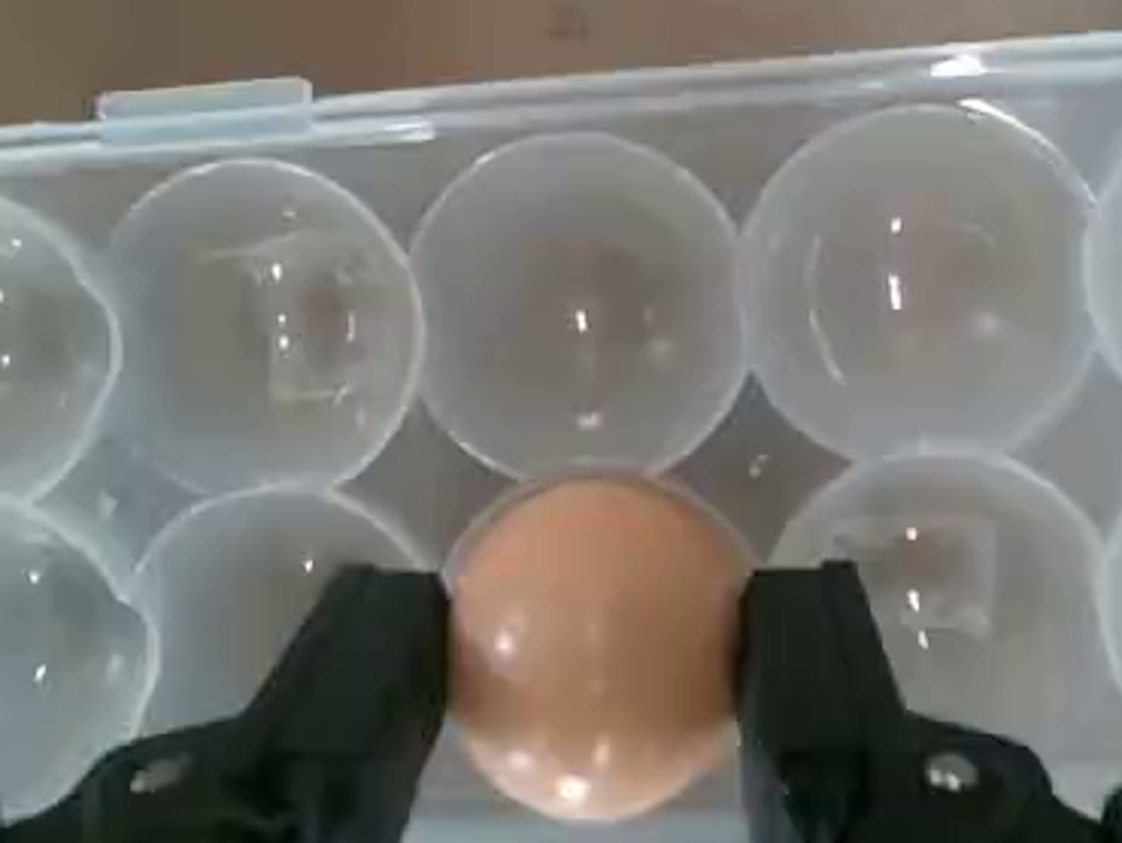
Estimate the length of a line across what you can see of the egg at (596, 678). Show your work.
True size ~ 3.7 cm
Endpoints: (593, 821), (602, 478)
Size in the image = sqrt((602 - 593)**2 + (821 - 478)**2) = 343 px
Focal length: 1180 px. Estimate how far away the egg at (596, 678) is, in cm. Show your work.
Depth = focal length * true size / size in the image = 1180 * 3.7 / 343 = 12.7 cm
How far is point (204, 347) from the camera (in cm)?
18.1
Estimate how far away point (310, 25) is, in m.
0.193
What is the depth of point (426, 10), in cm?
19.1
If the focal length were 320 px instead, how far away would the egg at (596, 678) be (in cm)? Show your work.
Depth = focal length * true size / size in the image = 320 * 3.7 / 343 = 3.5 cm
